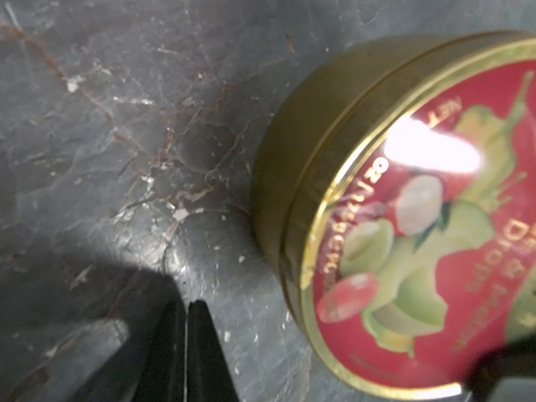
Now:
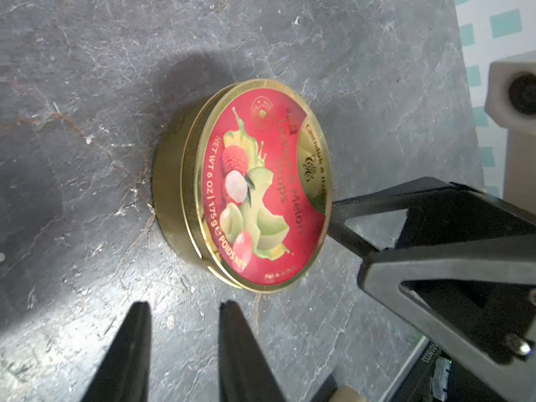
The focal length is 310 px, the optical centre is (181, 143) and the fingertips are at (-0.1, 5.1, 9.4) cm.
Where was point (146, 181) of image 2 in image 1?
[169, 164]
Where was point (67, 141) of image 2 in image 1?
[31, 82]
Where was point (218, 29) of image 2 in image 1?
out of view
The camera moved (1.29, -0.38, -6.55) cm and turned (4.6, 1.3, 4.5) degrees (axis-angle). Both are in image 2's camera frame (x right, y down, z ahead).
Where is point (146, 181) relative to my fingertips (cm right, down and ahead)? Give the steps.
Match in image 1: (169, 164)
Lens distortion: small
Corrected for the turn = (169, 164) rotated by (-4.6, -1.3, -4.5) degrees = (165, 190)
Shift in x = 165 − 146 = 19 px
Pixels from centre = 165 − 181 = -16 px
Depth = (focal length × move right − pixels from centre × move ahead) ÷ shift = (310 × 1.29 − (-16) × (-6.55)) ÷ 19 = (399.9 − 104.8) ÷ 19 = 295.1 ÷ 19 = 15.5 cm
Right of the camera = (x − centre x) × depth ÷ focal length = (146 − 181) × 15.5 ÷ 310 = -1.8 cm
Down from the camera = (y − centre y) × depth ÷ focal length = (181 − 143) × 15.5 ÷ 310 = 1.9 cm
From the fingertips = (right, down, depth) − fingertips = (-1.8, 1.9, 15.5) − (-0.1, 5.1, 9.4) = (-1.7, -3.2, 6.1) cm
If I closed now, would that point be between the fingertips? no
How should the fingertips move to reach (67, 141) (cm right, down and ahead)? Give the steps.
Match in image 1: (31, 82)
Lens distortion: small
Corrected for the turn = (31, 82) rotated by (-4.6, -1.3, -4.5) degrees = (21, 119)
Shift in x = 21 − 67 = -46 px
Pixels from centre = 21 − 181 = -160 px
Depth = (focal length × move right − pixels from centre × move ahead) ÷ shift = (310 × 1.29 − (-160) × (-6.55)) ÷ (-46) = (399.9 − 1048) ÷ (-46) = -648.1 ÷ (-46) = 14.1 cm
Right of the camera = (x − centre x) × depth ÷ focal length = (67 − 181) × 14.1 ÷ 310 = -5.2 cm
Down from the camera = (y − centre y) × depth ÷ focal length = (141 − 143) × 14.1 ÷ 310 = -0.1 cm
From the fingertips = (right, down, depth) − fingertips = (-5.2, -0.1, 14.1) − (-0.1, 5.1, 9.4) = (-5.1, -5.2, 4.7) cm
If I closed now, would that point be between the fingertips? no
